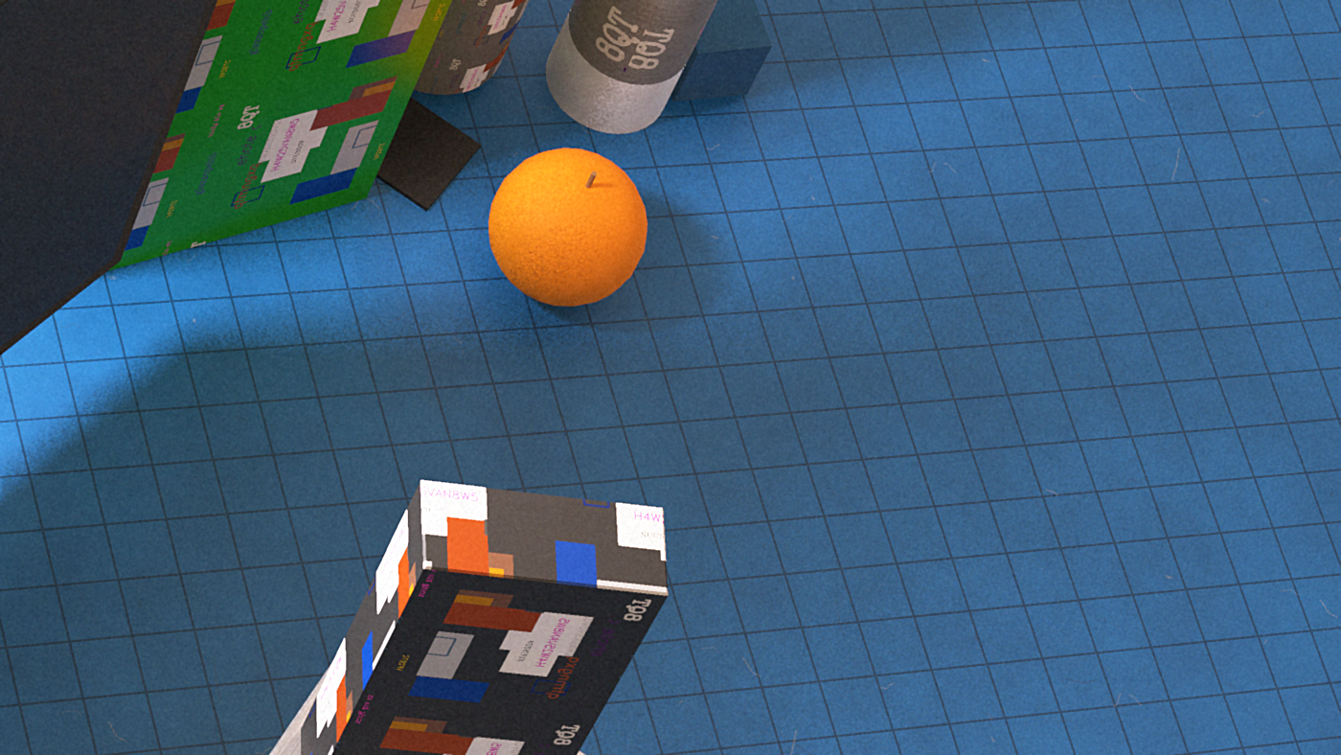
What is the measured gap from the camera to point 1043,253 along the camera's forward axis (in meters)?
2.537

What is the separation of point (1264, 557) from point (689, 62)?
35.7 centimetres

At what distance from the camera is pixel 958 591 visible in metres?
2.414

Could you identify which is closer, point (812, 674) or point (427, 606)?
point (427, 606)

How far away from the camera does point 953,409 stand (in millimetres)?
2470

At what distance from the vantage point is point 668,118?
2.515 metres

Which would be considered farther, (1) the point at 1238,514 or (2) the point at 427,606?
(1) the point at 1238,514

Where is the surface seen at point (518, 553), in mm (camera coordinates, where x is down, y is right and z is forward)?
(62, -53, 1861)

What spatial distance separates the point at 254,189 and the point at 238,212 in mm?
17

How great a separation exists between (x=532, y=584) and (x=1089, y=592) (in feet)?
2.052

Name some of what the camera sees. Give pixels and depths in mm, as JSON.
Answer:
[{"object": "tile", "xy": [424, 155], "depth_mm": 2457}]

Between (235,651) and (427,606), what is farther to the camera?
(235,651)

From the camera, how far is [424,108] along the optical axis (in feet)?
8.111

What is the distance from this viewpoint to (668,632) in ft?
7.728

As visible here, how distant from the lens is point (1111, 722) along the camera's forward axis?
2.400 m

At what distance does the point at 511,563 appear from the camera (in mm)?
1857

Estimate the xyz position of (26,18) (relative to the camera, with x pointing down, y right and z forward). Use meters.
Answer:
(-0.133, -0.238, 1.958)

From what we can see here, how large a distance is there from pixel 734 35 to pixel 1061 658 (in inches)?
13.30
